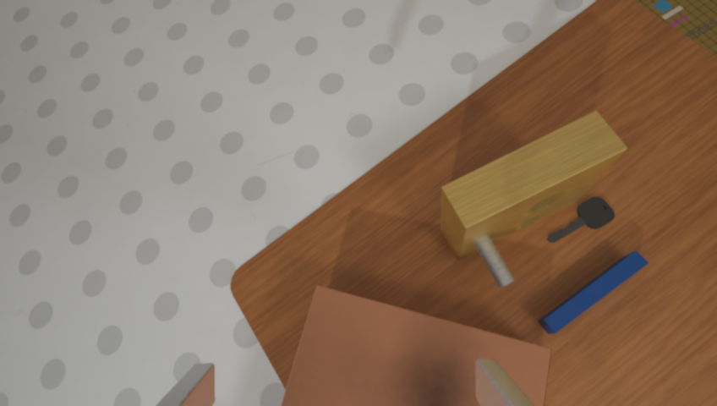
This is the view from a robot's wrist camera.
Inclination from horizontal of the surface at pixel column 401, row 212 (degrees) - 0°
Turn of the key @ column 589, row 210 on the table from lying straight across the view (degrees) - 29°
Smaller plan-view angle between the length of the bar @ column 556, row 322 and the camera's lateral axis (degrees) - 34°
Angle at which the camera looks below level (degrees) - 68°
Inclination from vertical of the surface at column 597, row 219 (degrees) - 90°
